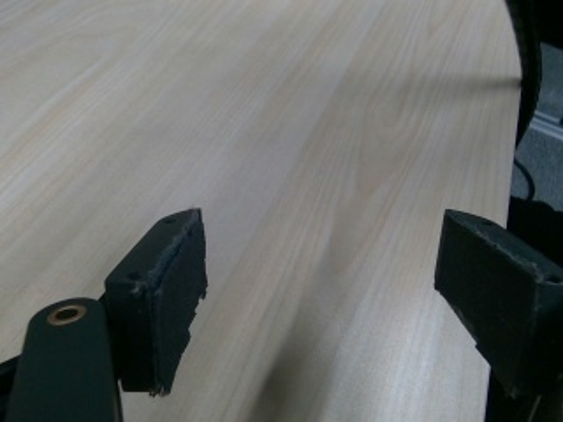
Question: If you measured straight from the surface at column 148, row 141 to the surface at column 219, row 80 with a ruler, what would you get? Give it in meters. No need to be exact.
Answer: 0.06 meters

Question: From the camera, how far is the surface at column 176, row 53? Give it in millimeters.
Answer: 220 millimeters

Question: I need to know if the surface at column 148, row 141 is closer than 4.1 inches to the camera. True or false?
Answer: False

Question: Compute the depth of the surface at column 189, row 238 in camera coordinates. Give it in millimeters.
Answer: 89 millimeters

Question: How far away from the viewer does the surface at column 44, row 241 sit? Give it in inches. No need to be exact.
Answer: 6 inches

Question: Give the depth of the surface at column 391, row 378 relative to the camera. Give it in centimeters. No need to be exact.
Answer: 14 centimeters

